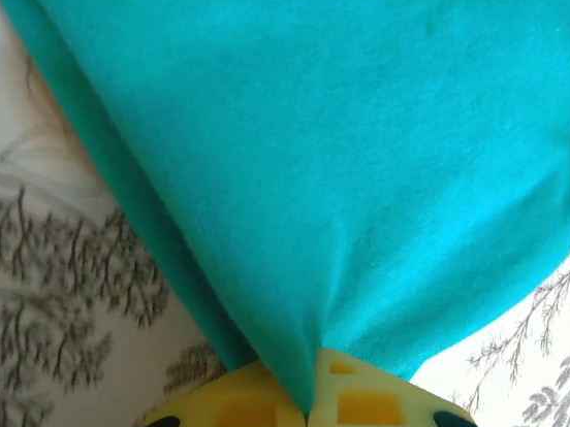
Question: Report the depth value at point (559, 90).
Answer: 14.2cm.

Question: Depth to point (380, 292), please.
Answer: 10.6cm.

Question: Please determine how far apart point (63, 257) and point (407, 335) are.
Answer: 8.8cm.

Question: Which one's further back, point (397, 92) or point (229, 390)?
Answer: Point (397, 92).

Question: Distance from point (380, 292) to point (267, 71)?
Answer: 6.2cm.

